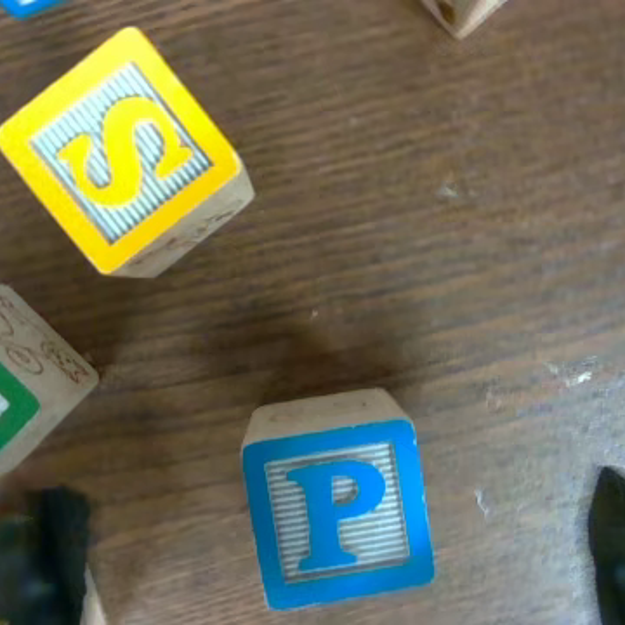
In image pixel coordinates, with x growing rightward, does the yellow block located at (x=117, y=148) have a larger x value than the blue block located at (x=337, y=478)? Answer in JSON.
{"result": "no"}
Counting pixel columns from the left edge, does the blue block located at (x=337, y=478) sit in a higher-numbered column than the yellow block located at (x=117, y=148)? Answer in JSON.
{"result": "yes"}
